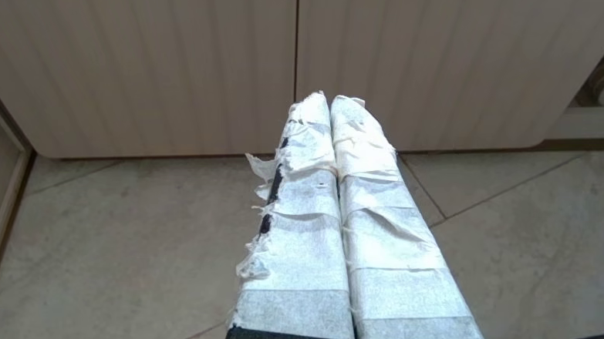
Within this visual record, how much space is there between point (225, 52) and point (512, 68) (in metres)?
0.393

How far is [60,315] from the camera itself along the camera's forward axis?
0.731 m

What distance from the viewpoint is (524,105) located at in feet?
2.509

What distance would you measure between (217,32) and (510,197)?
22.44 inches

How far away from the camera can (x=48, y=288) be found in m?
0.752

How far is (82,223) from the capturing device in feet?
2.671

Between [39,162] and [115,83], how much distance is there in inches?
12.10

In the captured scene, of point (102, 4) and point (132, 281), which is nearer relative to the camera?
point (102, 4)

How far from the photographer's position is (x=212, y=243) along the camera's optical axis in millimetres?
803

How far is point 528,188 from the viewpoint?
2.888 feet

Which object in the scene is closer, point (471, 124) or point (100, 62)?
point (100, 62)

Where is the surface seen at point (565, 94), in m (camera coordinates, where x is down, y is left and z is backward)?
(-0.112, -0.390, -0.748)

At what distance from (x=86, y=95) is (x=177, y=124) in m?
0.136

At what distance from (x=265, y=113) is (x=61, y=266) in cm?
39.6

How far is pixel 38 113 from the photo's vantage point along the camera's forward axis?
2.381 ft

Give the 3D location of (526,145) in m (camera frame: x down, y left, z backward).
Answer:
(-0.042, -0.380, -0.860)

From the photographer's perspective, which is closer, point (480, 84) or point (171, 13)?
point (171, 13)

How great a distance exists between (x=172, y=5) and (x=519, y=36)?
437mm

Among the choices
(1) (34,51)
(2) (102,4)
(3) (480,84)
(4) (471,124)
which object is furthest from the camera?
(4) (471,124)

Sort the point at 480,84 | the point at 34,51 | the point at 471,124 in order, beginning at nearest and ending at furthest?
1. the point at 34,51
2. the point at 480,84
3. the point at 471,124

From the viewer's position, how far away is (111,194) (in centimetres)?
84.5

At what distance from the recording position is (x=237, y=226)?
82.2cm

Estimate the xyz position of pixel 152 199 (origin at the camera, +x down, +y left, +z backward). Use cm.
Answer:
(5.1, 25.3, -84.2)
